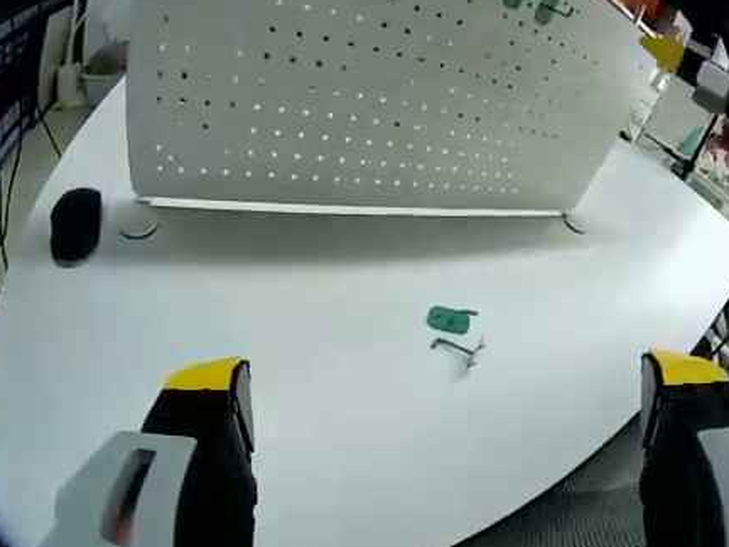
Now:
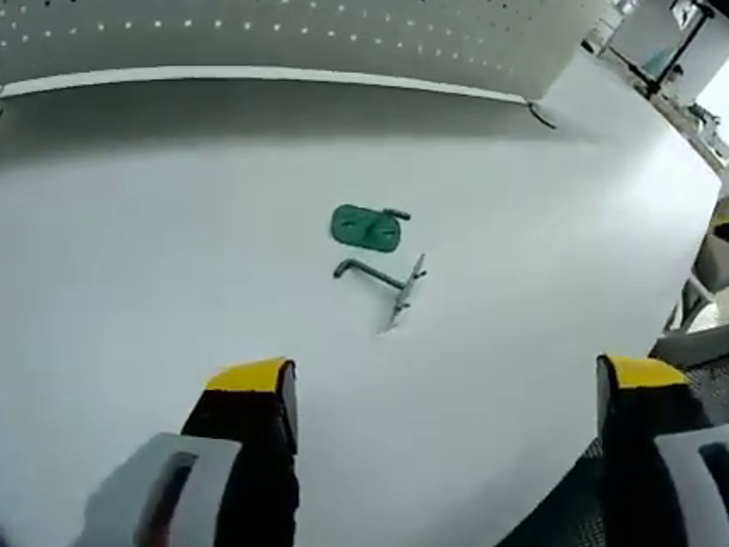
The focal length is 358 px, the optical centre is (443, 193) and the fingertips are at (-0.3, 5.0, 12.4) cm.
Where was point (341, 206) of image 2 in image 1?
[434, 307]
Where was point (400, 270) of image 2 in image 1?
[470, 344]
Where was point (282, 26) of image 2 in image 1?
[362, 179]
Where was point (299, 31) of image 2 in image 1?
[374, 182]
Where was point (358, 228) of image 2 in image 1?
[444, 320]
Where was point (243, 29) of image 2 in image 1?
[334, 182]
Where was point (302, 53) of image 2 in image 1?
[378, 196]
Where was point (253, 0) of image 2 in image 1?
[341, 163]
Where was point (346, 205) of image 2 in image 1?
[437, 306]
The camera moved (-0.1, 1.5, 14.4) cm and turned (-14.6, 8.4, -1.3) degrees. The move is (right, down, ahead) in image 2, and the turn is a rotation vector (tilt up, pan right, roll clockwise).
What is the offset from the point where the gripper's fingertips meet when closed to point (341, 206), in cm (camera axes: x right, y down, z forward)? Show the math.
Same point in image 1: (434, 307)
Lens distortion: small
With the camera's turn undone = (434, 307) rotated by (14.6, -8.4, 1.3) degrees = (381, 212)
Shift in x = 381 - 341 = 40 px
Pixels from centre = 381 - 443 = -62 px
Depth = (focal length × move right - pixels from centre × move ahead) / shift = (358 × (-0.1) - (-62) × 14.4) / 40 = (-35.8 - (-892.8)) / 40 = 857 / 40 = 21.4 cm
Right of the camera ≈ -6.3 cm
Down from the camera ≈ 0.8 cm
Offset = (right, down, depth) - fingertips = (-6.3, 0.8, 21.4) - (-0.3, 5.0, 12.4) = (-6.0, -4.2, 9.0) cm
Between the fingers? no
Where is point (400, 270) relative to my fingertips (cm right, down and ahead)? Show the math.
Same point in image 1: (470, 344)
Lens distortion: too large to triangulate
Depth by eye ≈ 21.6 cm
Right of the camera ≈ -2.7 cm
Down from the camera ≈ 4.8 cm
Offset = (right, down, depth) - fingertips = (-2.7, 4.8, 21.6) - (-0.3, 5.0, 12.4) = (-2.4, -0.2, 9.2) cm
Between the fingers? no
